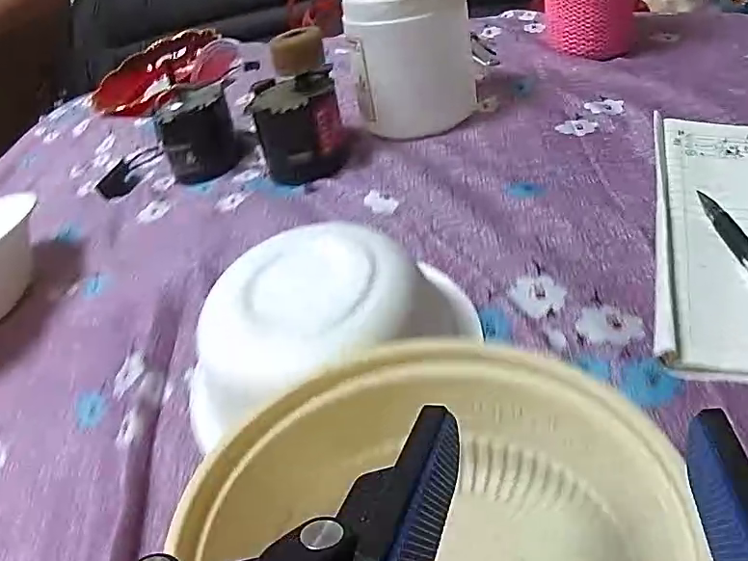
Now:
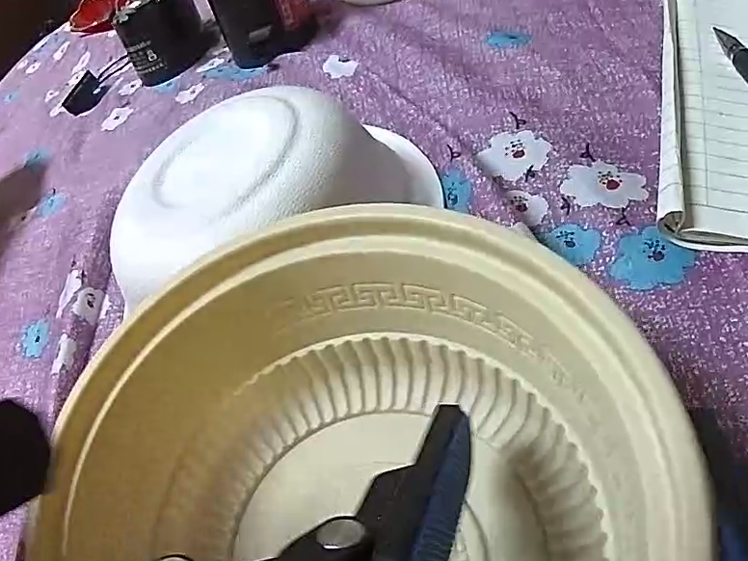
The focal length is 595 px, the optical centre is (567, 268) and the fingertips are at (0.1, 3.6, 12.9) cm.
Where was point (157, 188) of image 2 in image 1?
[248, 303]
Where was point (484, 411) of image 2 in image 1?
[535, 495]
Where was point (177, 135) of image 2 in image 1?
[256, 254]
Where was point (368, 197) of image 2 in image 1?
[433, 330]
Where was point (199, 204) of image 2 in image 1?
[292, 324]
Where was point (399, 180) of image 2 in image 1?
[449, 315]
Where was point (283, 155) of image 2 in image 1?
[366, 292]
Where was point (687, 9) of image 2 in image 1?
[675, 170]
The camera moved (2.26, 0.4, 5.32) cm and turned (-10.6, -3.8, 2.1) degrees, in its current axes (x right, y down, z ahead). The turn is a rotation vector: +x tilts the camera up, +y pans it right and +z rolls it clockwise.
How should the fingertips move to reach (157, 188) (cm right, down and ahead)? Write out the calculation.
Match in image 1: (248, 303)
Lens distortion: too large to triangulate
Estimated depth ≈ 15.4 cm
Right of the camera ≈ -13.0 cm
Down from the camera ≈ -2.5 cm
From the fingertips = (right, down, depth) − fingertips = (-13.0, -2.5, 15.4) − (0.1, 3.6, 12.9) = (-13.1, -6.1, 2.5) cm
Between the fingers? no
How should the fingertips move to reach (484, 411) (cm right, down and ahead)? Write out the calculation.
Match in image 1: (535, 495)
Lens distortion: small
Without the rotation = (535, 495) rotated by (10.6, 3.8, -2.1) degrees = (581, 376)
Shift in x = 581 − 484 = 97 px
Pixels from centre = 581 − 567 = 14 px
Depth = (focal length × move right − pixels from centre × move ahead) ÷ shift = (595 × 2.26 − 14 × 5.32) ÷ 97 = (1344.7 − 74.48) ÷ 97 = 1270.22 ÷ 97 = 13.1 cm
Right of the camera = (x − centre x) × depth ÷ focal length = (484 − 567) × 13.1 ÷ 595 = -1.8 cm
Down from the camera = (y − centre y) × depth ÷ focal length = (411 − 268) × 13.1 ÷ 595 = 3.1 cm
From the fingertips = (right, down, depth) − fingertips = (-1.8, 3.1, 13.1) − (0.1, 3.6, 12.9) = (-1.9, -0.5, 0.2) cm
Between the fingers? maybe
